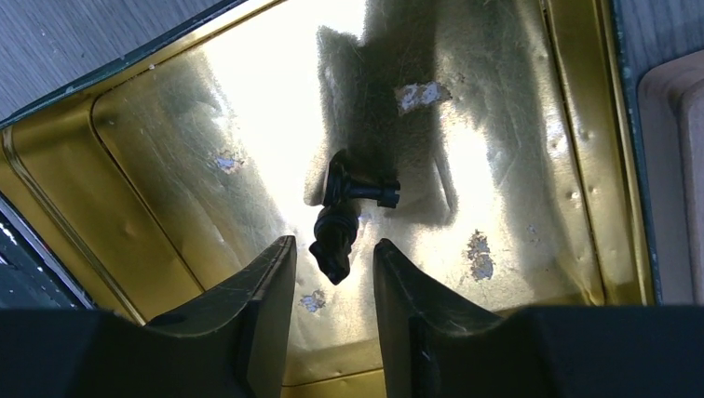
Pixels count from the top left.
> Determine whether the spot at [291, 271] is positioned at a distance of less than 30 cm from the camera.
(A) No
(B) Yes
B
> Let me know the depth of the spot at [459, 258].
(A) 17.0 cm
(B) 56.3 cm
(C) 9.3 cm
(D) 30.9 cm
A
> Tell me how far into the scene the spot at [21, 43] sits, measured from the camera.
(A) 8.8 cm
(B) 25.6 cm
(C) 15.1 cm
C
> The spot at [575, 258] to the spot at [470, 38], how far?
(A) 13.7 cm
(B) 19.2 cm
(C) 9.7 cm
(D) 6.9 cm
C
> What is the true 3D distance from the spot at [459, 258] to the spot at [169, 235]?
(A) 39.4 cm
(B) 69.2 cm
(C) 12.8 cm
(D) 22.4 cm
C
